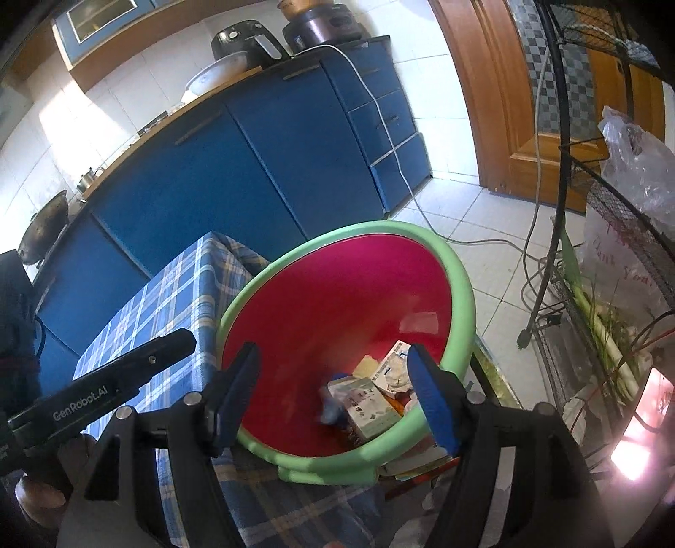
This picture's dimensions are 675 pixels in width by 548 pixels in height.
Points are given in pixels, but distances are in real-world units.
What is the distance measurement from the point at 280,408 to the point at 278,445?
7.8cm

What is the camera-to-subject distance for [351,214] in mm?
1000

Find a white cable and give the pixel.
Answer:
(400, 169)

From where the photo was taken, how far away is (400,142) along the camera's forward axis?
40.30 inches

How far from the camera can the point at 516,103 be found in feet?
1.918

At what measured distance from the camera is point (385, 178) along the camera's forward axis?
1040mm

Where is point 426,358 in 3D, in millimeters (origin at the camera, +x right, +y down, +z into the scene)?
(37, 32, 97)

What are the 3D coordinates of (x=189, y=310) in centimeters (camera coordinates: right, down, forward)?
(-16.8, 3.7, 26.5)

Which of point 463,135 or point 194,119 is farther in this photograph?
point 463,135

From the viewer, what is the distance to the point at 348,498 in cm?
19.0

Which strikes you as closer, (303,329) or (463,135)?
(303,329)

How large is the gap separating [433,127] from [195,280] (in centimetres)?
118.7

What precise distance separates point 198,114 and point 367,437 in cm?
79.0

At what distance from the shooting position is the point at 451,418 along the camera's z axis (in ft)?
0.217

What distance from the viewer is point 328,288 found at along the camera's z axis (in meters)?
0.331

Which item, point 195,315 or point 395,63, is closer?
point 195,315

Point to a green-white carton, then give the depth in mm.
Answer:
(365, 405), 313 mm

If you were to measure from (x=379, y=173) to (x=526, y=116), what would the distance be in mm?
667

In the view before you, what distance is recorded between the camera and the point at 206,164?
0.597m

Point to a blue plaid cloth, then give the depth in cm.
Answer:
[169,295], 32.1 cm
